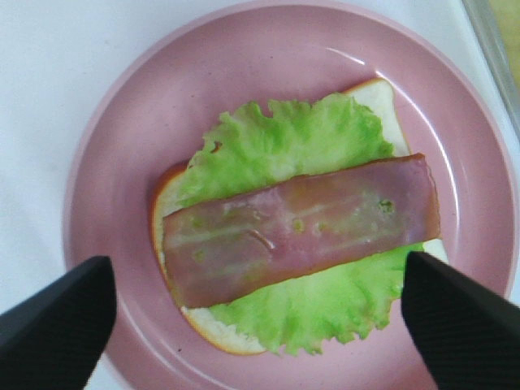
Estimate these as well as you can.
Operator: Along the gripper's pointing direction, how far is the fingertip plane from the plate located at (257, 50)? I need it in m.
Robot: 0.098 m more.
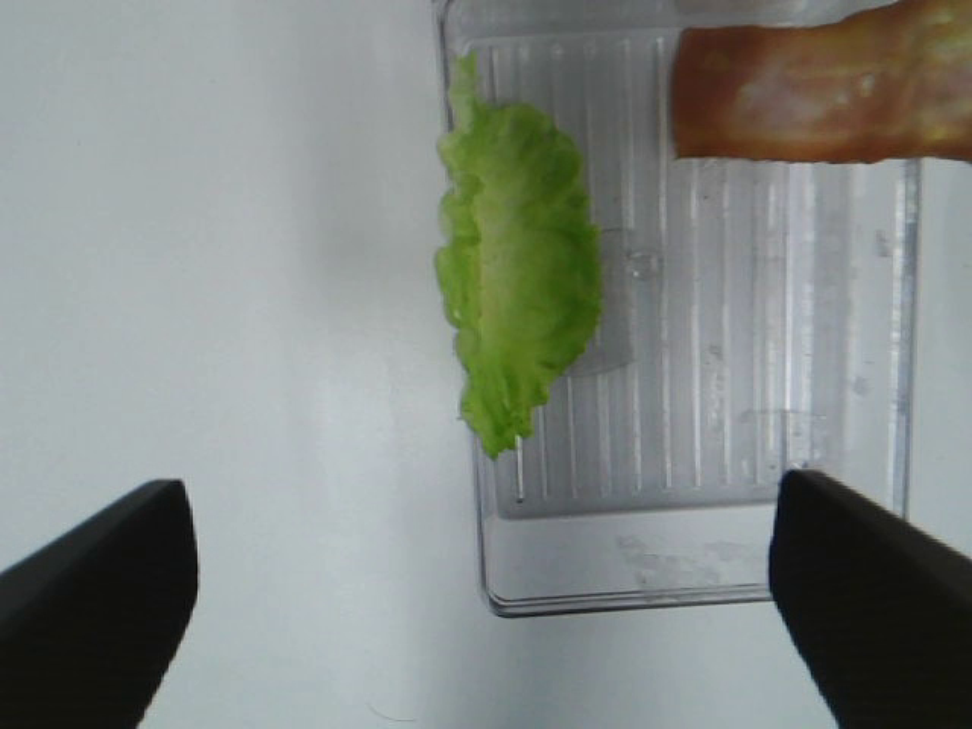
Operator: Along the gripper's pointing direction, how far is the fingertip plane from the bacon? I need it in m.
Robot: 0.132 m more.
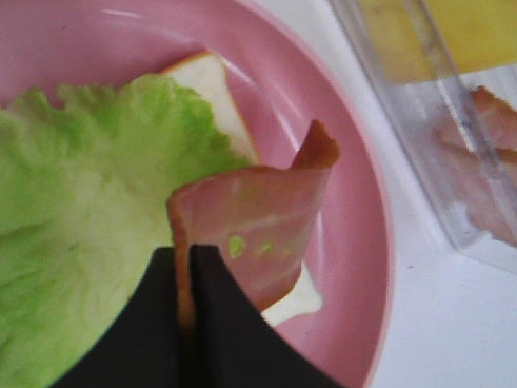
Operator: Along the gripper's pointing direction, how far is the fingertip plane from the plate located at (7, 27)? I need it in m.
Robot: 0.082 m more.
